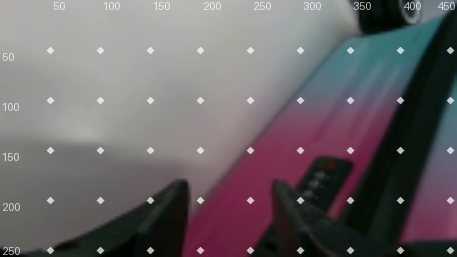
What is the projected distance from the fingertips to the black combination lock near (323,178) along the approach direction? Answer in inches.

0.8 in along the approach axis.

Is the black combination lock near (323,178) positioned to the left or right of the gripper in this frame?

The answer is right.

